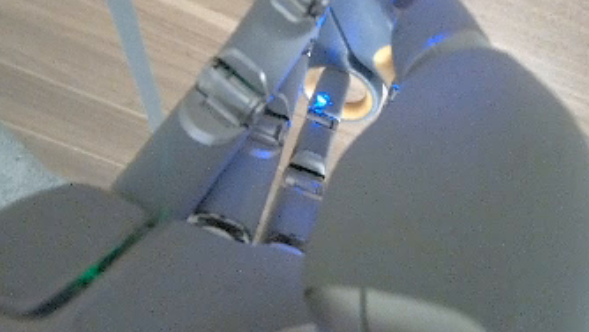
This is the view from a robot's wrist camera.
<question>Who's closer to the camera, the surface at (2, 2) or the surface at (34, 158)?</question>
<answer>the surface at (2, 2)</answer>
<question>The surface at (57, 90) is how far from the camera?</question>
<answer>0.435 metres</answer>
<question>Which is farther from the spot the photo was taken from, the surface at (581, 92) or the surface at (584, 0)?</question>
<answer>the surface at (581, 92)</answer>
